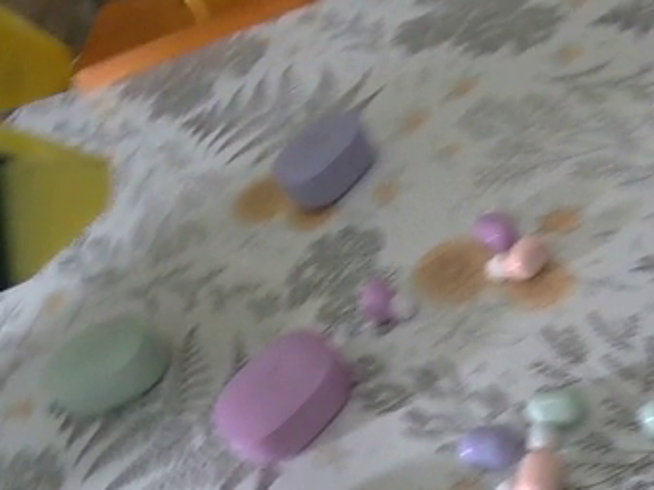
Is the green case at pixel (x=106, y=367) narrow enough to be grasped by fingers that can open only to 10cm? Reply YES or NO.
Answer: YES.
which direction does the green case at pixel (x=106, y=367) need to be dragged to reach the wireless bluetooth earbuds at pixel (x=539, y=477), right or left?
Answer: Right.
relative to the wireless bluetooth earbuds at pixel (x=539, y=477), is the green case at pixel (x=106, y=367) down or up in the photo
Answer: Up.
